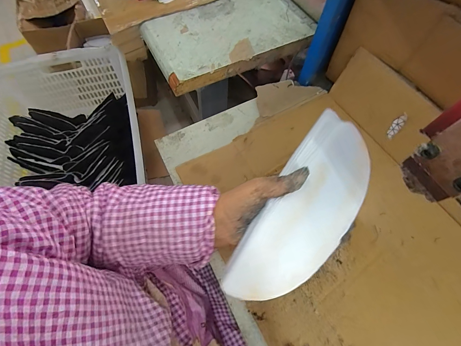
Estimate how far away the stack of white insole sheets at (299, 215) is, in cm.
28.2
